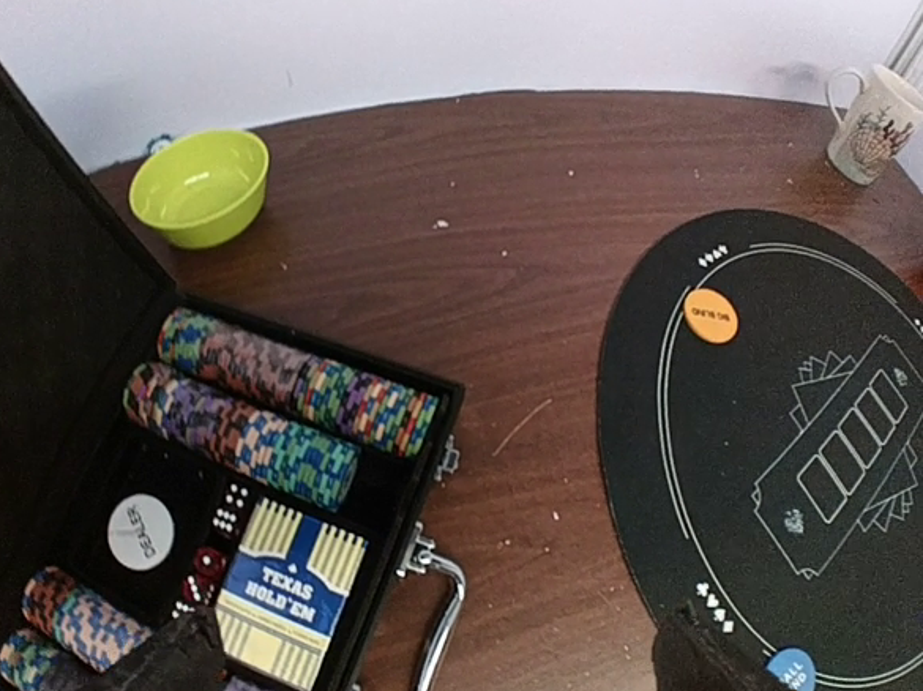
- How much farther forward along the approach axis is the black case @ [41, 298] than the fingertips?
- Around 17.8 centimeters to go.
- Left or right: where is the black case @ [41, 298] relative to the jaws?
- Should be left.
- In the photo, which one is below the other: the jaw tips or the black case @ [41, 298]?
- In the photo, the jaw tips are below the black case @ [41, 298].
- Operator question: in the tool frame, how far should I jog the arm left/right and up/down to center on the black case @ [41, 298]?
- It's 23.1 centimeters to the left and 2.2 centimeters up.
